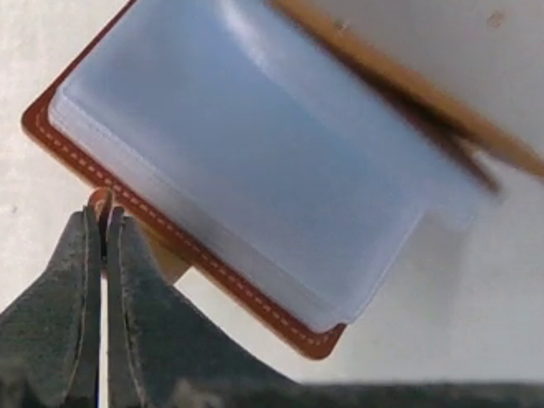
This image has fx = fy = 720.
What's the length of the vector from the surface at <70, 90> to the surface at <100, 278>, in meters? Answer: 0.079 metres
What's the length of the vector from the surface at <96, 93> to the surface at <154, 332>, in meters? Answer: 0.100 metres
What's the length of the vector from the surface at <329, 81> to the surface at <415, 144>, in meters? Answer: 0.021 metres
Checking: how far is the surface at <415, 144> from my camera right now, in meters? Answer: 0.152 metres
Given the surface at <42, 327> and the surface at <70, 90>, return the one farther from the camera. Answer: the surface at <70, 90>
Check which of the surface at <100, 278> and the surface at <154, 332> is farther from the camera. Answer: the surface at <100, 278>
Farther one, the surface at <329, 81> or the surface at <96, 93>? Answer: the surface at <96, 93>
